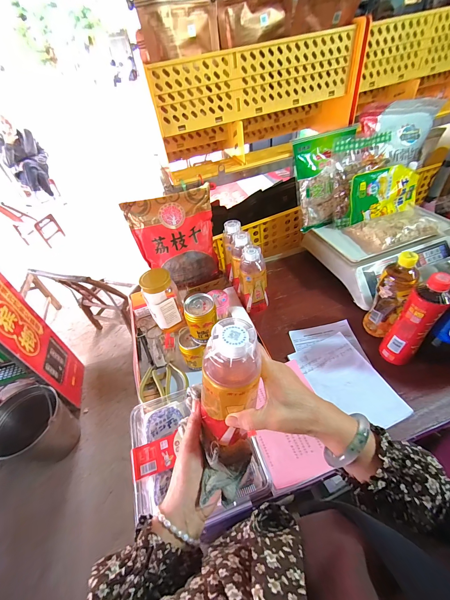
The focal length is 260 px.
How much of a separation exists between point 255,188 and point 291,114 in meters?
1.771

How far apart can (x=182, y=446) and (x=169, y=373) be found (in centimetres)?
26.3

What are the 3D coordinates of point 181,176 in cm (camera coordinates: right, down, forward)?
(-10.5, -30.0, 63.7)

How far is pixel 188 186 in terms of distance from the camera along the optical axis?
2.037 ft

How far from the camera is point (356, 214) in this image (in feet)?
2.177

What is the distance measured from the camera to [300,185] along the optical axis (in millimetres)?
678

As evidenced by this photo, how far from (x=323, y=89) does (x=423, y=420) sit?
0.703 metres

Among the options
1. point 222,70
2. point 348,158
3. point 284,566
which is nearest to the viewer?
point 284,566

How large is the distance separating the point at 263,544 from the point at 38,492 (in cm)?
129.5

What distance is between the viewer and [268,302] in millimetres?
680

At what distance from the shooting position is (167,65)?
49.0cm

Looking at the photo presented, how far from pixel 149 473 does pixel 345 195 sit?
72.1 centimetres

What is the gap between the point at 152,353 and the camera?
24.39 inches

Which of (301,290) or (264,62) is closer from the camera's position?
(264,62)

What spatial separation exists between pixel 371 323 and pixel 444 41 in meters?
0.629

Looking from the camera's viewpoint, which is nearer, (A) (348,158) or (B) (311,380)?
(B) (311,380)

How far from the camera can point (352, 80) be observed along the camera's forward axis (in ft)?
1.888

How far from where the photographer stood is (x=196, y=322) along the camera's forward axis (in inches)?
19.25

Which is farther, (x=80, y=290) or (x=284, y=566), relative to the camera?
(x=80, y=290)

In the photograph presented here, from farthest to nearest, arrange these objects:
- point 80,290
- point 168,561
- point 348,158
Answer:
point 80,290 → point 348,158 → point 168,561

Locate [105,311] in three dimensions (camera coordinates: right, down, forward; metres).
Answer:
(-0.796, 0.078, 1.747)

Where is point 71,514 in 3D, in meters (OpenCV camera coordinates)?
(-0.621, 0.867, 1.058)

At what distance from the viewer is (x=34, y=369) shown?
3.691 ft
